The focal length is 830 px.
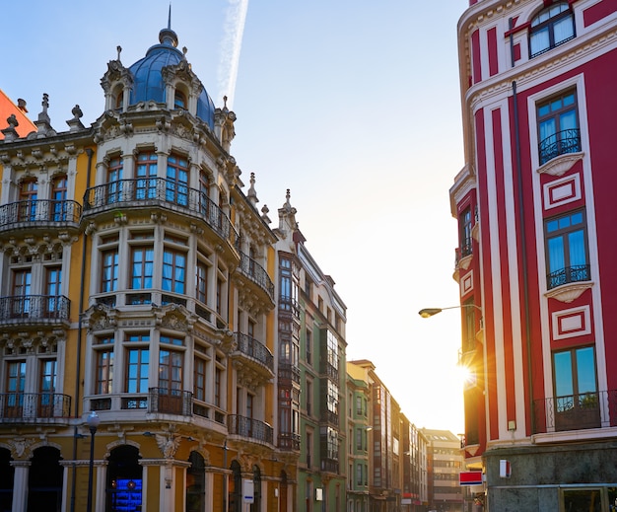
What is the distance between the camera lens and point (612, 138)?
72.9 feet

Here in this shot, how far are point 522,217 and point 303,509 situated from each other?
30163mm

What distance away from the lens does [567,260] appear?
73.5 feet

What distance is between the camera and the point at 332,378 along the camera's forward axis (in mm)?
58844

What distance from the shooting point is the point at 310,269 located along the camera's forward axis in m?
55.5

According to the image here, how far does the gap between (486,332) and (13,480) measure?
19.1 meters

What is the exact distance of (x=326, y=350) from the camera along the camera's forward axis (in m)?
58.2

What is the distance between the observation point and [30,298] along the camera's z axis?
33406 mm

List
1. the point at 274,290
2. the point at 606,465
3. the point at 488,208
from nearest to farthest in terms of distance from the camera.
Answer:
the point at 606,465 → the point at 488,208 → the point at 274,290

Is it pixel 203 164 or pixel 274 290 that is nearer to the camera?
pixel 203 164

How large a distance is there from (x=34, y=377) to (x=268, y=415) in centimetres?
1389

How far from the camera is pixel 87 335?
32.1m

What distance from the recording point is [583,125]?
75.3 feet

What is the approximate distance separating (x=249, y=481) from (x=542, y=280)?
755 inches

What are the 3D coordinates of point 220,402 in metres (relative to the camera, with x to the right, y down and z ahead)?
(-3.83, 6.33, 35.84)

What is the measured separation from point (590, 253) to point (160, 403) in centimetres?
1640

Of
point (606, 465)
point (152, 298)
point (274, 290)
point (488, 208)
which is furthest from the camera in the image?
point (274, 290)

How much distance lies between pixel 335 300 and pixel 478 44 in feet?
132

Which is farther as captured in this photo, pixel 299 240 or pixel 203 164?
pixel 299 240

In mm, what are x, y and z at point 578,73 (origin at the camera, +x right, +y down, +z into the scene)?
(7721, -5223, 23672)

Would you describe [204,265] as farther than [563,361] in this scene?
Yes

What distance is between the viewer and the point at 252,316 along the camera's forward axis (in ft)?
139

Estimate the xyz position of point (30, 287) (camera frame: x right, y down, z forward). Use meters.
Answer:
(-11.44, 1.30, 33.97)
